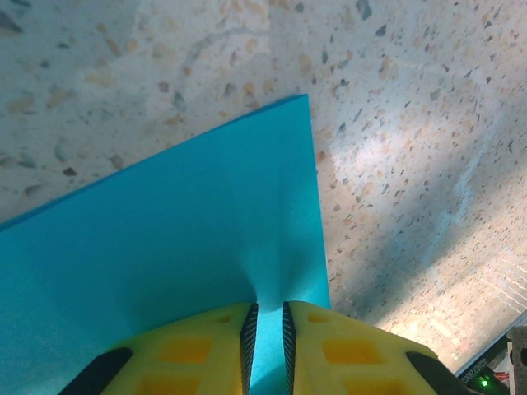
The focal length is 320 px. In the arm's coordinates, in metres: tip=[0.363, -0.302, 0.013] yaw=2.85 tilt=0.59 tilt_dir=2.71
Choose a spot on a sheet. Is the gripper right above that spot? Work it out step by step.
Sheet: pixel (182, 231)
Spot straight below the gripper: (265, 312)
Error right in the image ≈ -0.020 m
Error up in the image ≈ 0.038 m
Image right, in the arm's axes = (cos(yaw), sin(yaw)) = (cos(2.85), sin(2.85)) = (-0.958, 0.287)
Image up, in the arm's axes = (-sin(yaw), cos(yaw)) = (-0.287, -0.958)
Move = error right * image right + error up * image up = -0.020 * (-0.958, 0.287) + 0.038 * (-0.287, -0.958) = (0.008, -0.042) m
Target = tip + move = (0.363, -0.302) + (0.008, -0.042) = (0.371, -0.344) m
Length of the move = sqrt(0.008^2 + (-0.042)^2) = 0.043 m
Lined up (within 0.02 m)? 0.043 >= 0.02, so no
